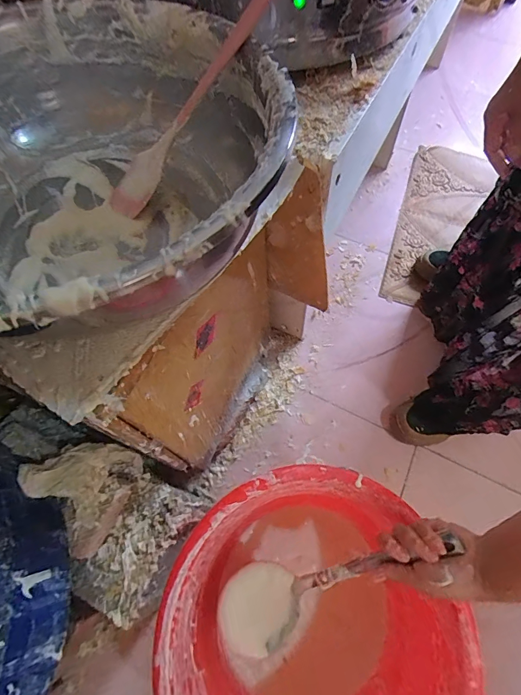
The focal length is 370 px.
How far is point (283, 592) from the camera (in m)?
0.44
